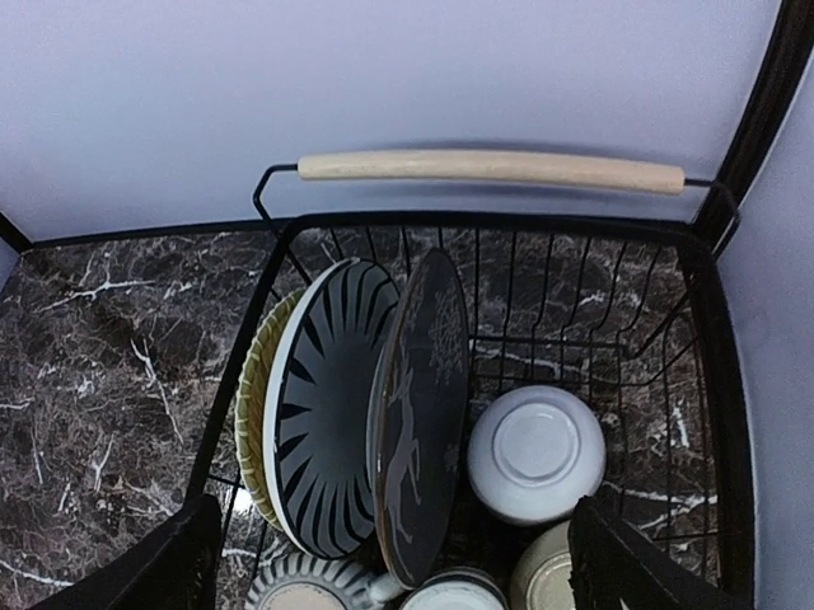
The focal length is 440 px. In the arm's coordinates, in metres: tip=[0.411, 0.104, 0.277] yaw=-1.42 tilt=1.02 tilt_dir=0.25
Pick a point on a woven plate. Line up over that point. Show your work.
Woven plate: at (256, 371)
Where the gripper would land: (449, 545)
Gap right in the image ≈ -0.093 m
Gap up in the image ≈ 0.088 m
Image right, in the arm's axes = (cos(yaw), sin(yaw)) = (cos(-1.42), sin(-1.42)) = (0.150, -0.989)
Image up, in the arm's axes = (-sin(yaw), cos(yaw)) = (0.989, 0.150)
Move = gap right × image right + gap up × image up = -0.093 × (0.150, -0.989) + 0.088 × (0.989, 0.150) = (0.073, 0.105) m
Goal = tip + move = (0.411, 0.104) + (0.073, 0.105) = (0.484, 0.209) m
Distance to move = √(0.073² + 0.105²) = 0.128 m
Already lined up (within 0.02 m)? 0.128 ≥ 0.02, so no
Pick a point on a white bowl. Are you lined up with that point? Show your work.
White bowl: at (536, 456)
Where the gripper would land: (449, 545)
Gap right in the image ≈ 0.065 m
Gap up in the image ≈ 0.054 m
Image right, in the arm's axes = (cos(yaw), sin(yaw)) = (cos(-1.42), sin(-1.42)) = (0.150, -0.989)
Image up, in the arm's axes = (-sin(yaw), cos(yaw)) = (0.989, 0.150)
Move = gap right × image right + gap up × image up = 0.065 × (0.150, -0.989) + 0.054 × (0.989, 0.150) = (0.063, -0.056) m
Goal = tip + move = (0.411, 0.104) + (0.063, -0.056) = (0.474, 0.048) m
Distance to move = √(0.063² + (-0.056)²) = 0.084 m
Lined up (within 0.02 m)? 0.084 ≥ 0.02, so no
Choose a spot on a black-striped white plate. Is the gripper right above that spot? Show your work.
Black-striped white plate: at (314, 420)
Where the gripper would land: (449, 545)
Gap right in the image ≈ -0.067 m
Gap up in the image ≈ 0.070 m
Image right, in the arm's axes = (cos(yaw), sin(yaw)) = (cos(-1.42), sin(-1.42)) = (0.150, -0.989)
Image up, in the arm's axes = (-sin(yaw), cos(yaw)) = (0.989, 0.150)
Move = gap right × image right + gap up × image up = -0.067 × (0.150, -0.989) + 0.070 × (0.989, 0.150) = (0.059, 0.077) m
Goal = tip + move = (0.411, 0.104) + (0.059, 0.077) = (0.470, 0.181) m
Distance to move = √(0.059² + 0.077²) = 0.097 m
Lined up (within 0.02 m)? 0.097 ≥ 0.02, so no
